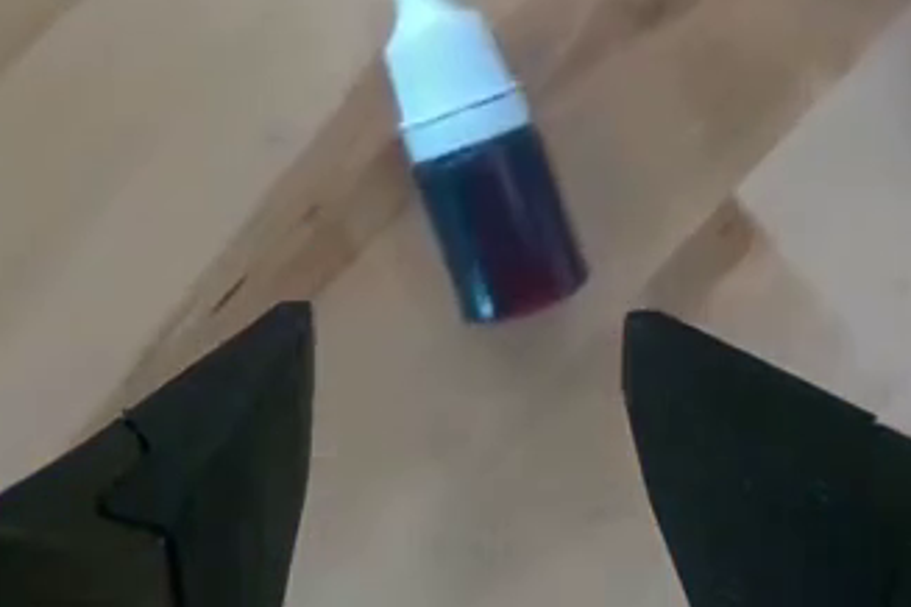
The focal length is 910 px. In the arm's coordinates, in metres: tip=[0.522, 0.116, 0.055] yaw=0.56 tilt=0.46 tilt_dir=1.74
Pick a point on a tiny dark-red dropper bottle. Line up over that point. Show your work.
Tiny dark-red dropper bottle: pixel (480, 160)
Going straight down, the gripper lands at: (424, 326)
Error right in the picture ≈ 0.003 m
Error up in the picture ≈ 0.024 m
Picture right, in the arm's axes = (cos(yaw), sin(yaw)) = (cos(0.56), sin(0.56)) = (0.847, 0.531)
Picture up, in the arm's axes = (-sin(yaw), cos(yaw)) = (-0.531, 0.847)
Move = error right * picture right + error up * picture up = 0.003 * (0.847, 0.531) + 0.024 * (-0.531, 0.847) = (-0.010, 0.022) m
Goal = tip + move = (0.522, 0.116) + (-0.010, 0.022) = (0.512, 0.138) m
Length of the move = sqrt((-0.010)^2 + 0.022^2) = 0.024 m
Lined up already (within 0.02 m)? 0.024 >= 0.02, so no
